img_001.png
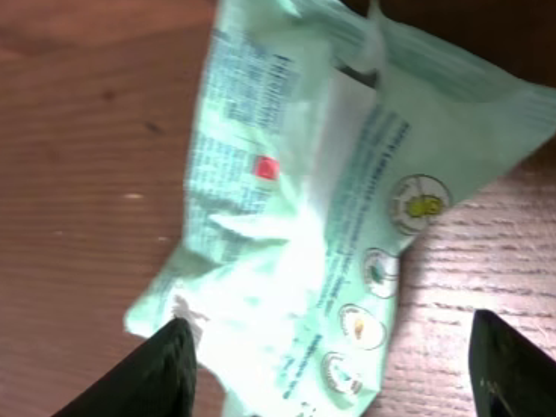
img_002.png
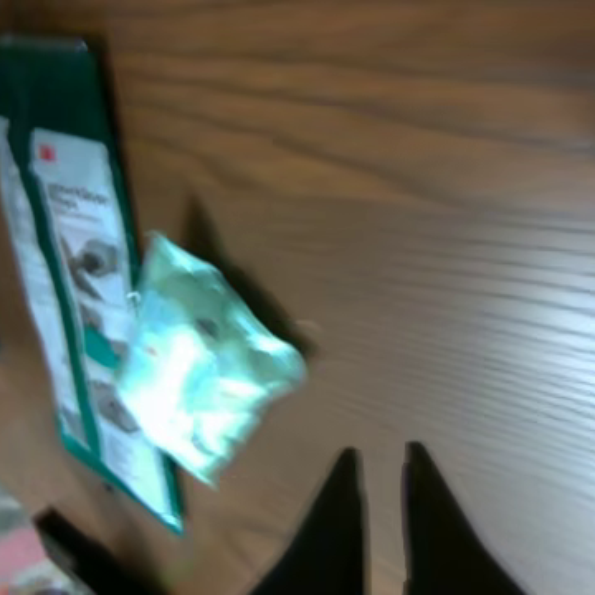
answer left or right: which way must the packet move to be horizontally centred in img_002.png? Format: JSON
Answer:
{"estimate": "right"}
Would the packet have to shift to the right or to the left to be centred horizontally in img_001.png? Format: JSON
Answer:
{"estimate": "left"}
